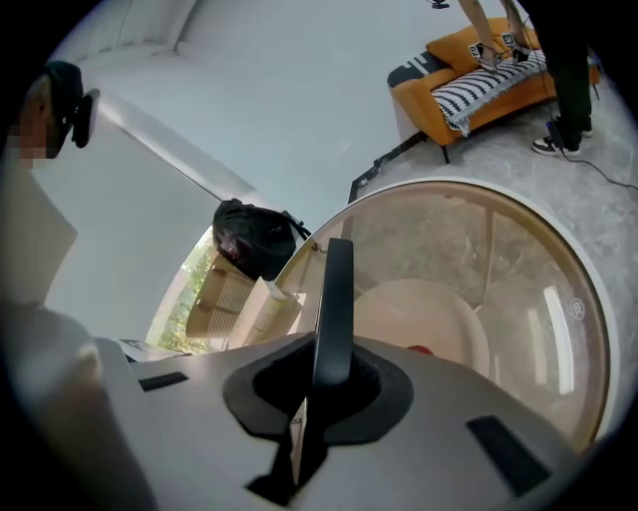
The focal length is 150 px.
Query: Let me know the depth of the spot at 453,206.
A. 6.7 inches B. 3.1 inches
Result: A. 6.7 inches
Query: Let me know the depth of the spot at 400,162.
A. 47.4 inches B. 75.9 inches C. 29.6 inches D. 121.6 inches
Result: A. 47.4 inches
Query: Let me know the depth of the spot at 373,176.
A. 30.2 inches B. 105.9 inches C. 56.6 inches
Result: C. 56.6 inches
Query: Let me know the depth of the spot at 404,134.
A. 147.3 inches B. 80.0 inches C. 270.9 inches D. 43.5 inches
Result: D. 43.5 inches
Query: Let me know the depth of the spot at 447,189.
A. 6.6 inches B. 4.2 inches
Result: A. 6.6 inches
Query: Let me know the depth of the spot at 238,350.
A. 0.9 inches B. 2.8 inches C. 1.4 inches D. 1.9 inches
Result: B. 2.8 inches
